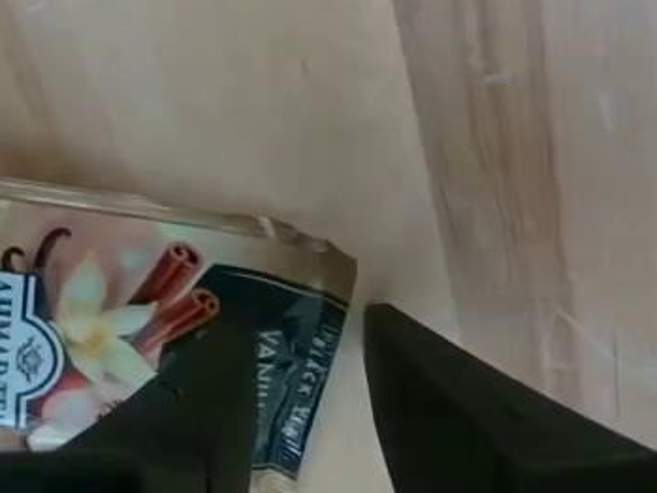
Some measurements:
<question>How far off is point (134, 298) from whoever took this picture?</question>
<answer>92 mm.</answer>
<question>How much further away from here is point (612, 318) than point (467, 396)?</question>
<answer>30 mm.</answer>
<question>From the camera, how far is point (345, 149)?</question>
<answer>88 mm.</answer>
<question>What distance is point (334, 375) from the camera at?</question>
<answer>106 mm.</answer>
